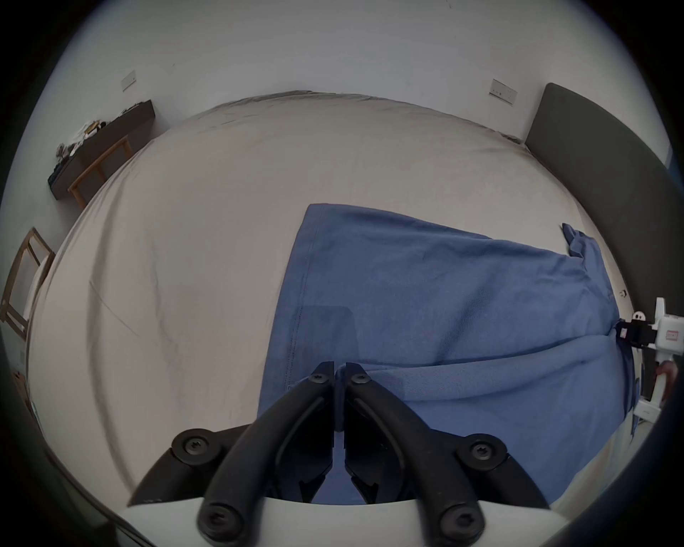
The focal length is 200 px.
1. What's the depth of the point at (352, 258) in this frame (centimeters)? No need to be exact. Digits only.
19
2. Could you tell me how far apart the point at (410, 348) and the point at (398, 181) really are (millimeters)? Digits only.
225
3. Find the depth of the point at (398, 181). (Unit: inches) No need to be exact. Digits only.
10
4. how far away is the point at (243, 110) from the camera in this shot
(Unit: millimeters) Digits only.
576
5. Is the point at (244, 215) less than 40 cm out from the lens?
Yes
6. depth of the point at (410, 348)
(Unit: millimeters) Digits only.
144
